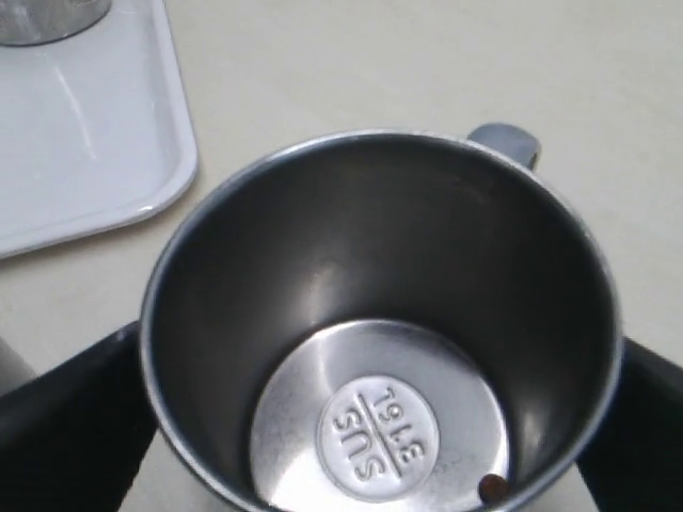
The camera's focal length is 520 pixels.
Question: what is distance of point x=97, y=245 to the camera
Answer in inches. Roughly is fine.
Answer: 8 inches.

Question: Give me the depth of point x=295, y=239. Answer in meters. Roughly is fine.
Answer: 0.13 meters.

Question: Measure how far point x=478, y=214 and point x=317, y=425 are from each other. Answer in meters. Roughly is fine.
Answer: 0.07 meters.

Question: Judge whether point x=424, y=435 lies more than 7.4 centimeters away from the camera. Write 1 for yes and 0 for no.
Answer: 1

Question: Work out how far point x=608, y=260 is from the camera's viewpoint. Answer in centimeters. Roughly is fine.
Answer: 19 centimeters.

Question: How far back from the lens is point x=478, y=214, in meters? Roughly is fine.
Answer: 0.12 meters.

